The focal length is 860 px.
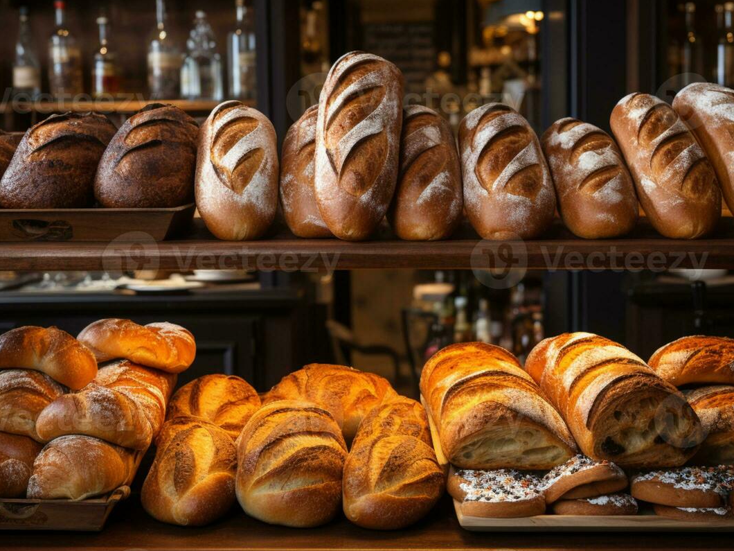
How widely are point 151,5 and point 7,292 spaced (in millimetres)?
1388

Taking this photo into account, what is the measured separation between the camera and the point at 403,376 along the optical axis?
5.36 m

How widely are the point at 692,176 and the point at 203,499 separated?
0.85m

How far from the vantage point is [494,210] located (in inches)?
49.9

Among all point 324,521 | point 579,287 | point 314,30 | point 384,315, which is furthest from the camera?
point 384,315

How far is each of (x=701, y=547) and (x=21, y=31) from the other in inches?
136

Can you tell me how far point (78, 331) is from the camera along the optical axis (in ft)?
11.0

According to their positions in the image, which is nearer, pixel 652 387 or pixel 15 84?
pixel 652 387

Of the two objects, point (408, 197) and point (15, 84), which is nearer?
point (408, 197)

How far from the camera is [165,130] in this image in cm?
134

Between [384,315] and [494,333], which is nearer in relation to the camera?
[494,333]

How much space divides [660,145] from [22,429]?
1049mm

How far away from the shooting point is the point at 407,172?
4.27ft

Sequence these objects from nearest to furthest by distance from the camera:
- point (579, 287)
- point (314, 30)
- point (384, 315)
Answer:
point (579, 287), point (314, 30), point (384, 315)

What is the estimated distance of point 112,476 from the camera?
49.2 inches

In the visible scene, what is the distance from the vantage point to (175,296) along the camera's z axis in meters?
3.26

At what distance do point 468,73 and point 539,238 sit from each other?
4.00 m

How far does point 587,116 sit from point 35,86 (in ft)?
7.47

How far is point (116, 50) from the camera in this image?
3793 millimetres

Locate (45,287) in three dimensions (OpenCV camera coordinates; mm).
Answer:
(-1294, 50, 3460)

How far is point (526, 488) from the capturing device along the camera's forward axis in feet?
4.12

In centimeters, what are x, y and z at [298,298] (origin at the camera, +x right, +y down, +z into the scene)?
(-26, 9, 331)

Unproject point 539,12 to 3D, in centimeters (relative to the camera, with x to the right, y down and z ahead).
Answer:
(76, -116, 382)
